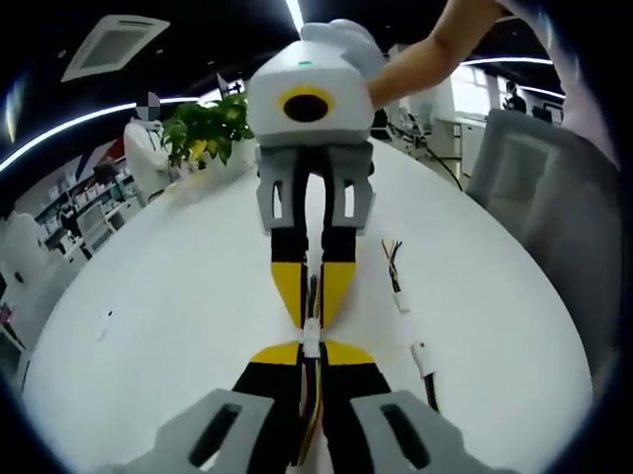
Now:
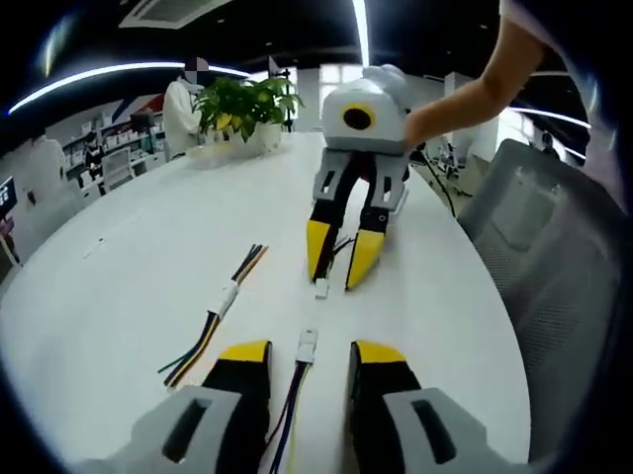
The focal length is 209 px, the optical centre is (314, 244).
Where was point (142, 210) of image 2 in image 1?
[143, 267]
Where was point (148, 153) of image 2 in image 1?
[120, 202]
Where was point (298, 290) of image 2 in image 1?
[380, 311]
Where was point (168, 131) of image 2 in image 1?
[136, 174]
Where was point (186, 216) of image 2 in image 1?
[200, 263]
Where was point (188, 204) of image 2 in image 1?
[194, 248]
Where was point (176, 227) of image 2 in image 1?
[196, 279]
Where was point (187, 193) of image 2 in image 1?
[185, 235]
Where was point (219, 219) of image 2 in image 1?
[243, 257]
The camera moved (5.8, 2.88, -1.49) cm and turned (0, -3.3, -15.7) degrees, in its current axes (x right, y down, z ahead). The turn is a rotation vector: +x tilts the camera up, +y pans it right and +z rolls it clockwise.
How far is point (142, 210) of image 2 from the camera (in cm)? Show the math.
Same point in image 1: (143, 267)
Lens distortion: too large to triangulate
Depth by eye ≈ 32.2 cm
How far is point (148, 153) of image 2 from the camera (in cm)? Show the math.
Same point in image 1: (120, 202)
Lens distortion: too large to triangulate
Depth by eye ≈ 287.6 cm
